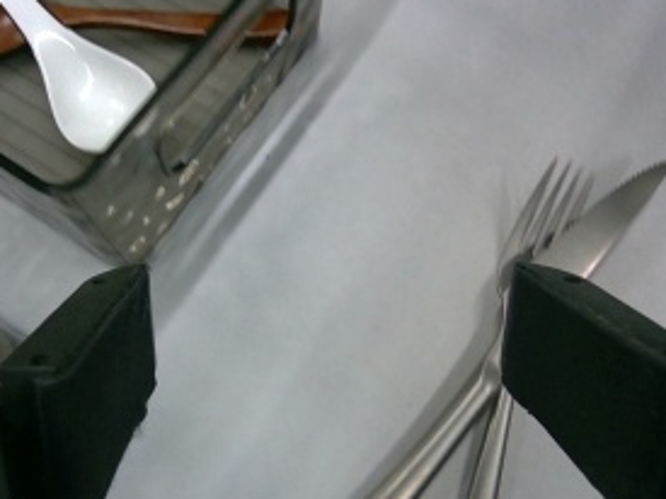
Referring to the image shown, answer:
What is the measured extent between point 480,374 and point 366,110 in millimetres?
126

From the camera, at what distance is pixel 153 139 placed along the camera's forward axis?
0.160m

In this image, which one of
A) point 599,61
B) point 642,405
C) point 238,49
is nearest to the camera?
point 642,405

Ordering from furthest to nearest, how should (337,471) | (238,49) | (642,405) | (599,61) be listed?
1. (599,61)
2. (238,49)
3. (337,471)
4. (642,405)

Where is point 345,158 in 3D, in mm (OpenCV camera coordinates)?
(5, -40, 236)

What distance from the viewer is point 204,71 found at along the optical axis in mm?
165

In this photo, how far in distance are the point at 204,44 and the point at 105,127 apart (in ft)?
0.236

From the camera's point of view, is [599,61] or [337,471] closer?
[337,471]

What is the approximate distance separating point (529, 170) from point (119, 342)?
0.210 metres

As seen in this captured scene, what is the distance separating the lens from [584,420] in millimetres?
84

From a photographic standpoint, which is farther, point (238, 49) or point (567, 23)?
point (567, 23)

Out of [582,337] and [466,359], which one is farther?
[466,359]

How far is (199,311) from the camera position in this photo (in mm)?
206

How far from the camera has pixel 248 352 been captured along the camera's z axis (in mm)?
203

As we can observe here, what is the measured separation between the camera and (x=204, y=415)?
193mm

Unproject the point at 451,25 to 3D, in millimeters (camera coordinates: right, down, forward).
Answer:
(58, -111, 268)

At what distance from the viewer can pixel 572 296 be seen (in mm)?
87

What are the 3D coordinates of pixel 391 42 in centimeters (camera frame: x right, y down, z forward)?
(2.7, -10.1, 26.0)

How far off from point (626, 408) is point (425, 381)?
0.134m

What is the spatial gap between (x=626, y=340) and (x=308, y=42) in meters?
0.212

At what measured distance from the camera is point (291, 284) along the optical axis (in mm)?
214

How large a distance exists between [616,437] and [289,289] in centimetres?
14.8

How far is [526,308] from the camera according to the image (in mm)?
97
